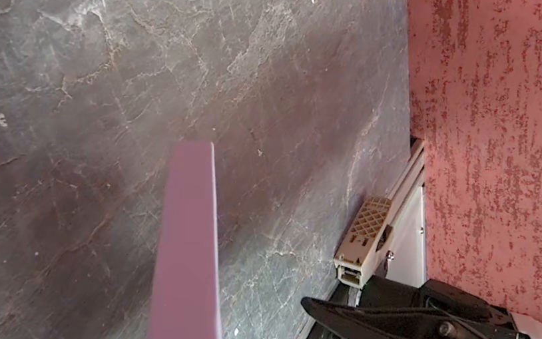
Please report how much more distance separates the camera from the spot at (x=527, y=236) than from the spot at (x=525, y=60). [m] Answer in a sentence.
Depth-wise, the spot at (x=527, y=236) exceeds the spot at (x=525, y=60) by 0.107 meters.

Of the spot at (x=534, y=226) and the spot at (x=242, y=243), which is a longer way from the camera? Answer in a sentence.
Of the spot at (x=534, y=226) and the spot at (x=242, y=243), the one sitting further away is the spot at (x=534, y=226).

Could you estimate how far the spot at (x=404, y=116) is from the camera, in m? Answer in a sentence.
The distance from the camera to the spot at (x=404, y=116) comes out to 0.665 meters.

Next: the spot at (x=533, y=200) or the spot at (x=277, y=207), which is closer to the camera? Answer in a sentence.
Between the spot at (x=533, y=200) and the spot at (x=277, y=207), the one closer to the camera is the spot at (x=277, y=207).

